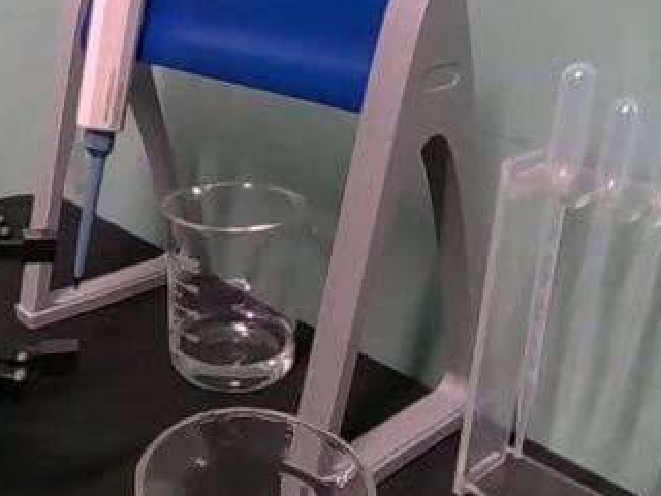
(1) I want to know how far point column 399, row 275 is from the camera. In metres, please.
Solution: 0.548m
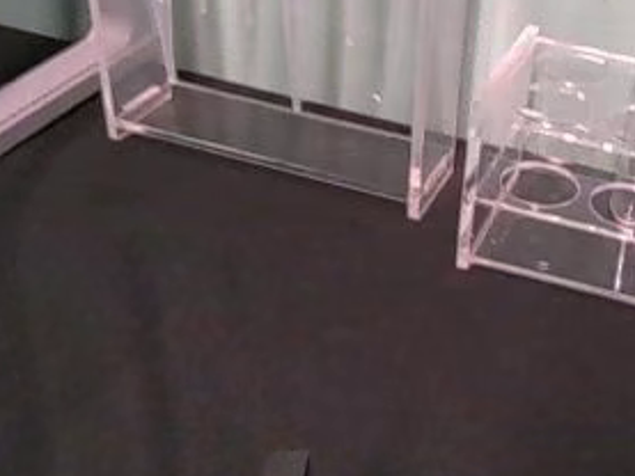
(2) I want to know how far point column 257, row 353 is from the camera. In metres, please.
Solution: 0.313m
